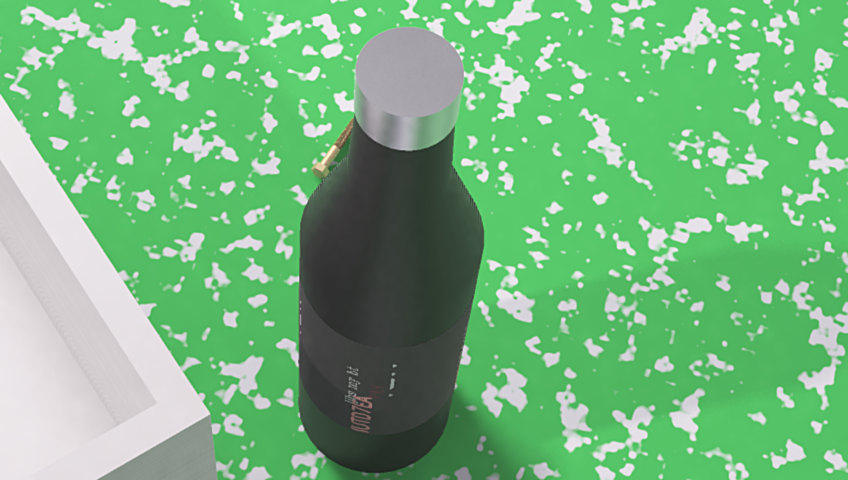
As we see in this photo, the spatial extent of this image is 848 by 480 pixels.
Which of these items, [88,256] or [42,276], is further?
[42,276]

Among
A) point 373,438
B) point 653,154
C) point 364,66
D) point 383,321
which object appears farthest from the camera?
point 653,154

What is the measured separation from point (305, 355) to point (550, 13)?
0.241 metres

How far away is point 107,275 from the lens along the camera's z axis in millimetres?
550

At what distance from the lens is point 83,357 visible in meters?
0.635

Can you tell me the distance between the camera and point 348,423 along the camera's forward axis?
24.07 inches

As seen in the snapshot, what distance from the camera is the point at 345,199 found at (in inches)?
20.04

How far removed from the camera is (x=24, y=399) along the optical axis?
2.139 ft

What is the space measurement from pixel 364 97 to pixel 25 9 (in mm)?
332

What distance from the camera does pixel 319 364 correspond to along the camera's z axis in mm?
584

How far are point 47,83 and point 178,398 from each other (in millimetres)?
242

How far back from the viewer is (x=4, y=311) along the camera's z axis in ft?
2.195

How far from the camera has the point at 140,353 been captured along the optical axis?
53.7 cm

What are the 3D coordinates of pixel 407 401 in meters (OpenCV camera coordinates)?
(-0.006, 0.057, 0.592)

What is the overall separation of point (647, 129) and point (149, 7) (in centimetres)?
22.7

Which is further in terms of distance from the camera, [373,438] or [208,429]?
[373,438]

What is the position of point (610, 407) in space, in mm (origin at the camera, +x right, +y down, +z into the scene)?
(74, 67, 670)
